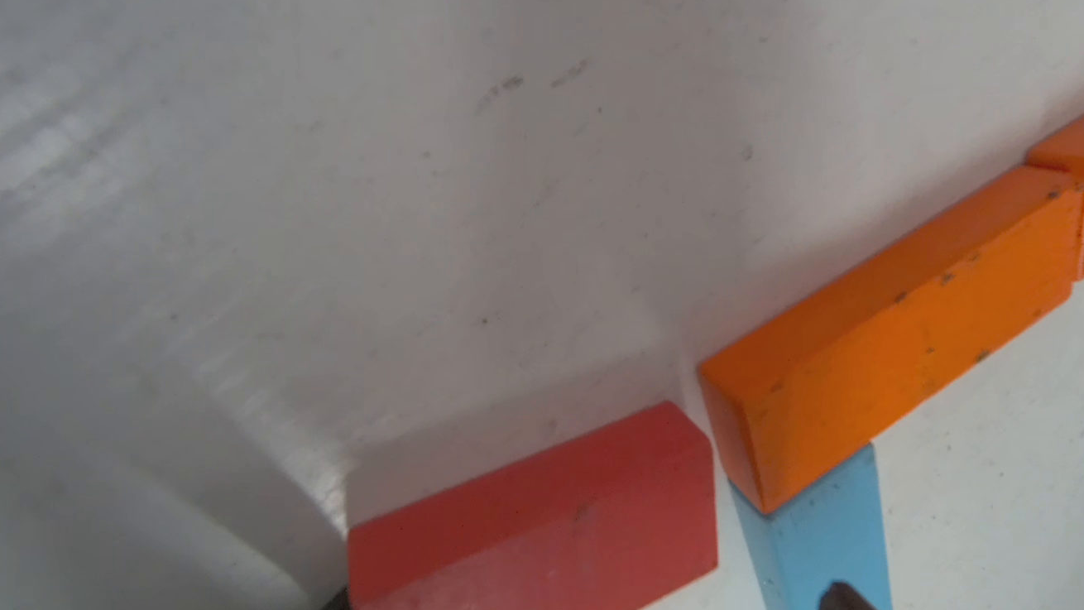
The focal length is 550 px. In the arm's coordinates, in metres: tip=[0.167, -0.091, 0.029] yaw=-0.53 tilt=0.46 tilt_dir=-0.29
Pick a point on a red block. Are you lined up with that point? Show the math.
Red block: pixel (498, 570)
Going straight down, the gripper lands at: (571, 597)
Offset right in the picture ≈ -0.012 m
Offset up in the picture ≈ 0.011 m
Picture right, in the arm's axes = (cos(yaw), sin(yaw)) = (cos(-0.53), sin(-0.53)) = (0.863, -0.506)
Picture up, in the arm's axes = (-sin(yaw), cos(yaw)) = (0.506, 0.863)
Move = offset right × picture right + offset up × picture up = -0.012 × (0.863, -0.506) + 0.011 × (0.506, 0.863) = (-0.005, 0.016) m
Target = tip + move = (0.167, -0.091) + (-0.005, 0.016) = (0.162, -0.075) m
Length of the move = √((-0.005)² + 0.016²) = 0.017 m
Lined up (within 0.02 m)? 0.017 < 0.02, so yes
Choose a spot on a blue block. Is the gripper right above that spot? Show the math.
Blue block: pixel (817, 543)
Going straight down, the gripper lands at: (571, 597)
Offset right in the picture ≈ 0.058 m
Offset up in the picture ≈ -0.011 m, after correcting for the viewing angle (in raw pixels, the point is above the landing spot)
Picture right, in the arm's axes = (cos(yaw), sin(yaw)) = (cos(-0.53), sin(-0.53)) = (0.863, -0.506)
Picture up, in the arm's axes = (-sin(yaw), cos(yaw)) = (0.506, 0.863)
Move = offset right × picture right + offset up × picture up = 0.058 × (0.863, -0.506) + (-0.011) × (0.506, 0.863) = (0.044, -0.039) m
Target = tip + move = (0.167, -0.091) + (0.044, -0.039) = (0.211, -0.130) m
Length of the move = √(0.044² + (-0.039)²) = 0.059 m
Lined up (within 0.02 m)? 0.059 ≥ 0.02, so no
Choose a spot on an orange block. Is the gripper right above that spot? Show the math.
Orange block: pixel (807, 387)
Going straight down, the gripper lands at: (571, 597)
Offset right in the picture ≈ 0.047 m
Offset up in the picture ≈ 0.028 m
Picture right, in the arm's axes = (cos(yaw), sin(yaw)) = (cos(-0.53), sin(-0.53)) = (0.863, -0.506)
Picture up, in the arm's axes = (-sin(yaw), cos(yaw)) = (0.506, 0.863)
Move = offset right × picture right + offset up × picture up = 0.047 × (0.863, -0.506) + 0.028 × (0.506, 0.863) = (0.055, 0.000) m
Target = tip + move = (0.167, -0.091) + (0.055, 0.000) = (0.222, -0.091) m
Length of the move = √(0.055² + 0.000²) = 0.055 m
Lined up (within 0.02 m)? 0.055 ≥ 0.02, so no
